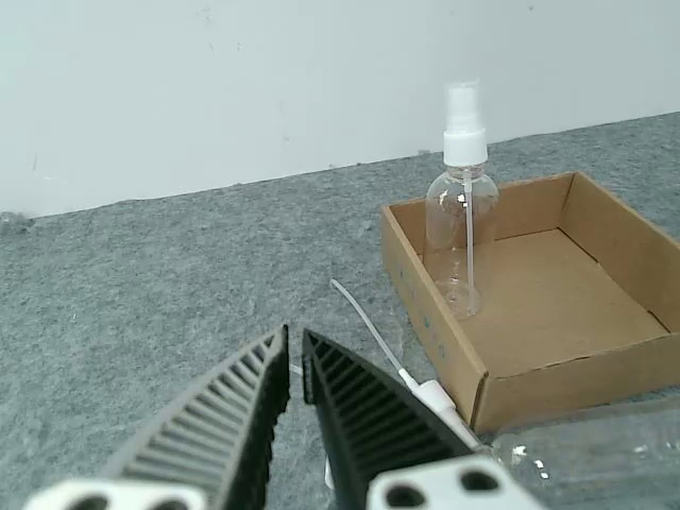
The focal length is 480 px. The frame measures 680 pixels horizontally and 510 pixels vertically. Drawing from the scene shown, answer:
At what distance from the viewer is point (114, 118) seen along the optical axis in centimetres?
43.3

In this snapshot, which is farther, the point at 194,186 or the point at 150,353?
the point at 194,186

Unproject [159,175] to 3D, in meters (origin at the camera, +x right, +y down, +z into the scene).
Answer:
(-0.175, -0.083, 0.469)

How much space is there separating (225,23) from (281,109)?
8.5 centimetres

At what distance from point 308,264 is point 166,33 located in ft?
0.756

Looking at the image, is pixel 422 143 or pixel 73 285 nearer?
pixel 73 285

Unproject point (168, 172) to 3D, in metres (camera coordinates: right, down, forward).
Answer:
(-0.166, -0.086, 0.468)

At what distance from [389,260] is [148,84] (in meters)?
0.267

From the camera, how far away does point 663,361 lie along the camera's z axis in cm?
23.0

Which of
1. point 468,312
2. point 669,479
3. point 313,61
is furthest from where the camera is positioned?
point 313,61

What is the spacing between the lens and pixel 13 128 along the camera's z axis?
430 millimetres

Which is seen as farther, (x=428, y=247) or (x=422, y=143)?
(x=422, y=143)

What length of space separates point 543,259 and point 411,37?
24.7cm

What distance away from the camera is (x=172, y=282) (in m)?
0.355

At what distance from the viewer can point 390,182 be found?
0.456 meters

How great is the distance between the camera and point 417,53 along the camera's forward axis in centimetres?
46.3

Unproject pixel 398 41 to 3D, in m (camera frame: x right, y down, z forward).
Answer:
(0.056, -0.207, 0.453)

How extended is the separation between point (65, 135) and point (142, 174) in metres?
0.072

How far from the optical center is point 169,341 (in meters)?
0.319

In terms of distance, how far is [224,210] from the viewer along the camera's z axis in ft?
1.380

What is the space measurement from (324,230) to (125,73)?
8.62 inches

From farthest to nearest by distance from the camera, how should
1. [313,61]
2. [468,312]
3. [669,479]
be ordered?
[313,61]
[468,312]
[669,479]

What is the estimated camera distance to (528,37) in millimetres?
483
